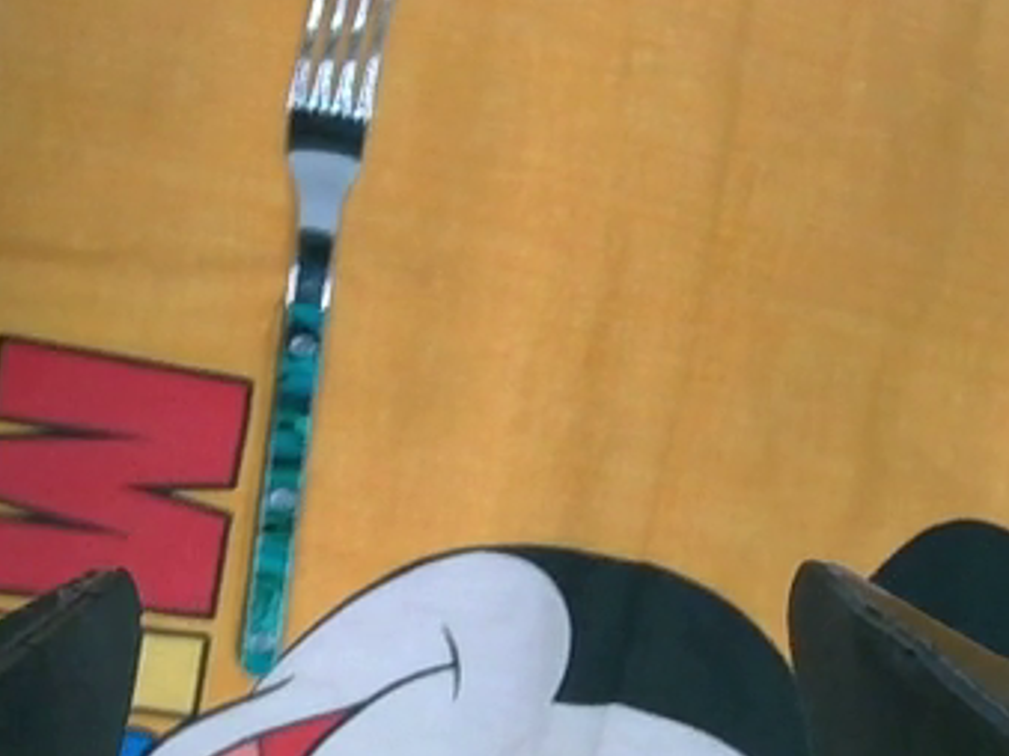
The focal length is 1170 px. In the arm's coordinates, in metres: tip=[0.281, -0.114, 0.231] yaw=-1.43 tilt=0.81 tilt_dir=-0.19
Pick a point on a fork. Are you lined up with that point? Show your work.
Fork: pixel (296, 367)
Spot straight below the gripper: (240, 427)
Error right in the picture ≈ 0.016 m
Error up in the picture ≈ 0.018 m
Picture right, in the arm's axes = (cos(yaw), sin(yaw)) = (cos(-1.43), sin(-1.43)) = (0.140, -0.990)
Picture up, in the arm's axes = (-sin(yaw), cos(yaw)) = (0.990, 0.140)
Move = error right × picture right + error up × picture up = 0.016 × (0.140, -0.990) + 0.018 × (0.990, 0.140) = (0.020, -0.013) m
New position = tip + move = (0.281, -0.114) + (0.020, -0.013) = (0.301, -0.127) m
Distance to move = √(0.020² + (-0.013)²) = 0.024 m
Lined up (within 0.02 m)? 0.024 ≥ 0.02, so no
